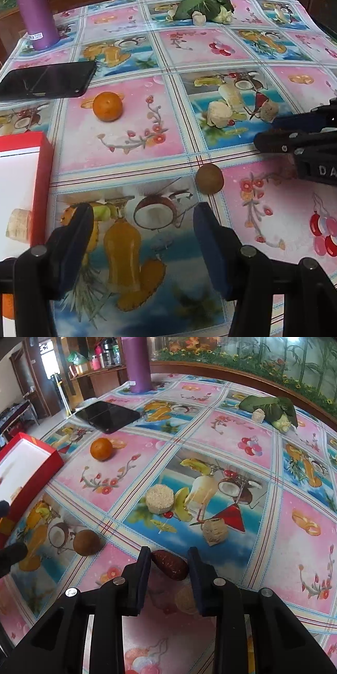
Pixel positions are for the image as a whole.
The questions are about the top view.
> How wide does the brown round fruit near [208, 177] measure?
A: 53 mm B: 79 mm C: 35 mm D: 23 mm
D
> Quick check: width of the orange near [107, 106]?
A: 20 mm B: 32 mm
B
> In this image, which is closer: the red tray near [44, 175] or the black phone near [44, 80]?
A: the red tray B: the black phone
A
